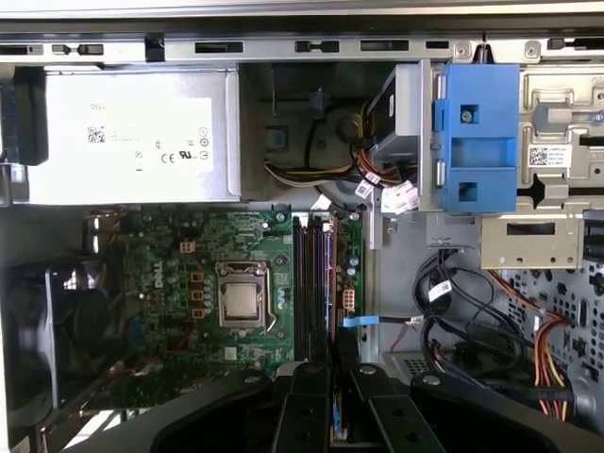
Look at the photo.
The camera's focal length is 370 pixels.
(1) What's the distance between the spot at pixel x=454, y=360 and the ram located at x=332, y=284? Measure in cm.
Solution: 14.0 centimeters
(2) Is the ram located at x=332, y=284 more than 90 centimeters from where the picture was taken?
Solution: no
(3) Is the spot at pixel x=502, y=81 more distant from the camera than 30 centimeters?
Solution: no
